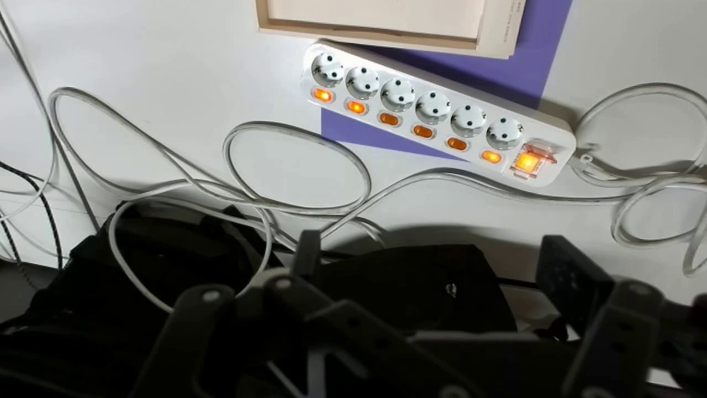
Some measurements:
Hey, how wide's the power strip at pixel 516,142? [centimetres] 7.6 cm.
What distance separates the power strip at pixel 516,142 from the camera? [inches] 18.0 in.
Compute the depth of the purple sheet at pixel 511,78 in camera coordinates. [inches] 17.8 in.
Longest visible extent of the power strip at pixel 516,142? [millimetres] 312 mm.
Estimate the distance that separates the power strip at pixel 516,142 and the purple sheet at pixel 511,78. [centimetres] 7.2 cm.
